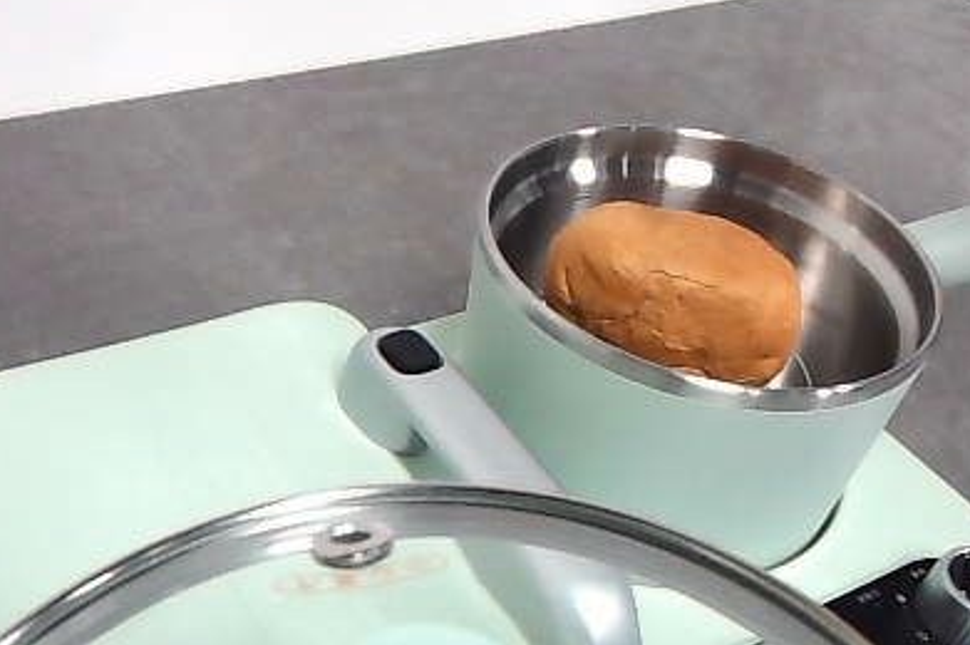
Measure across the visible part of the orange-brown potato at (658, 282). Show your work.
True size ~ 9.2 cm
Edge pixels: (547, 255), (802, 319)
Apparent size = sqrt((802 - 547)**2 + (319 - 255)**2) = 263 px
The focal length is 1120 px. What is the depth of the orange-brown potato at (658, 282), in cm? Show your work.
Depth = focal length * true size / apparent size = 1120 * 9.2 / 263 = 39.2 cm
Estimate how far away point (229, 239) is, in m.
0.592
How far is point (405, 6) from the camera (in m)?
0.740
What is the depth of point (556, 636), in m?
0.301
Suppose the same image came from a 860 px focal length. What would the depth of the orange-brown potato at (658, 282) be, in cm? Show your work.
Depth = focal length * true size / apparent size = 860 * 9.2 / 263 = 30.1 cm
